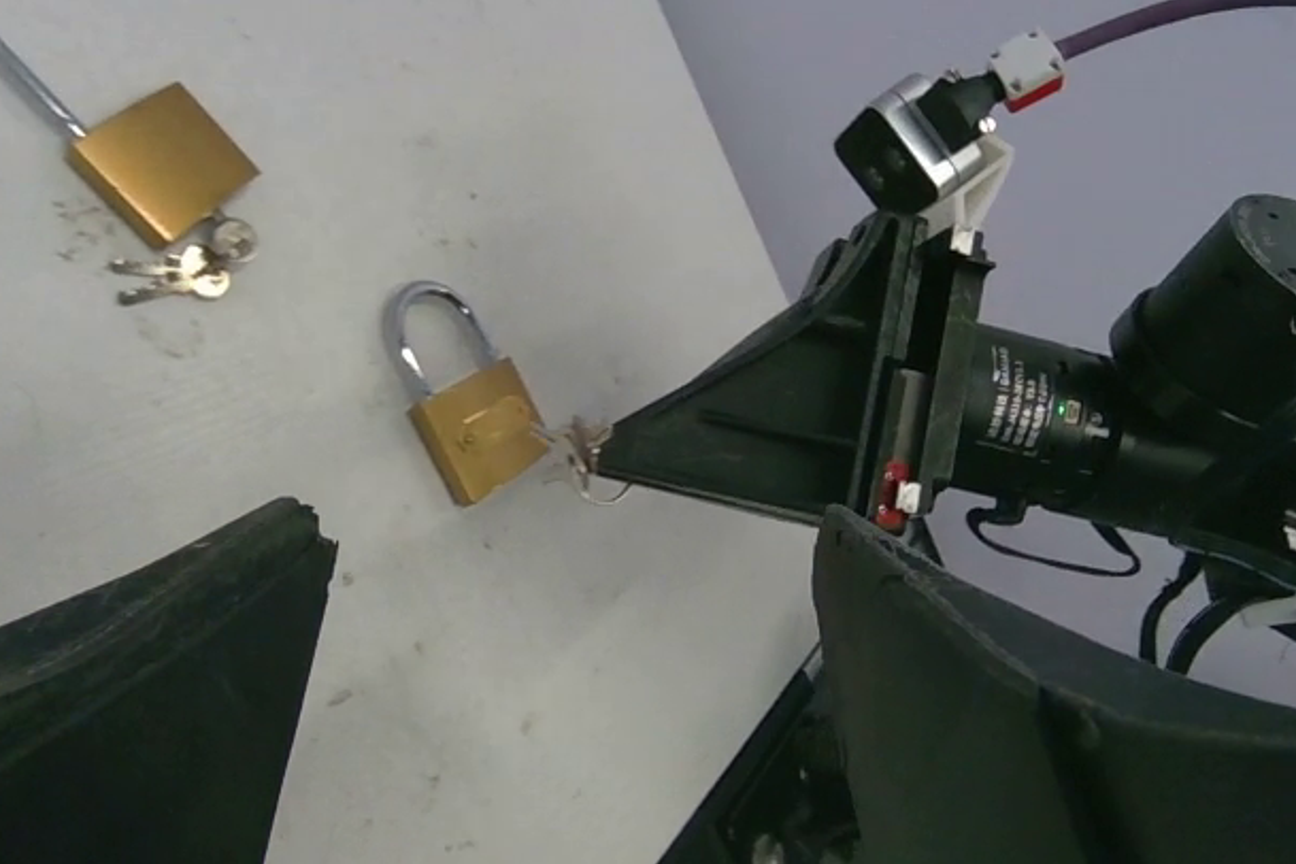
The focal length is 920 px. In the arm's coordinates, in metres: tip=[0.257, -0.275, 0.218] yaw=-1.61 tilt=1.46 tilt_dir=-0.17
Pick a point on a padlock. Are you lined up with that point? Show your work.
Padlock: pixel (475, 420)
Spot straight below the gripper: (46, 694)
Gap right in the picture ≈ 0.136 m
Gap up in the picture ≈ 0.143 m
Picture right, in the arm's axes = (cos(yaw), sin(yaw)) = (cos(-1.61), sin(-1.61)) = (-0.039, -0.999)
Picture up, in the arm's axes = (-sin(yaw), cos(yaw)) = (0.999, -0.039)
Move = gap right · picture right + gap up · picture up = 0.136 · (-0.039, -0.999) + 0.143 · (0.999, -0.039) = (0.138, -0.141) m
Target = tip + move = (0.257, -0.275) + (0.138, -0.141) = (0.395, -0.416) m
Length of the move = √(0.138² + (-0.141)²) = 0.197 m
Lined up (within 0.02 m)? 0.197 ≥ 0.02, so no
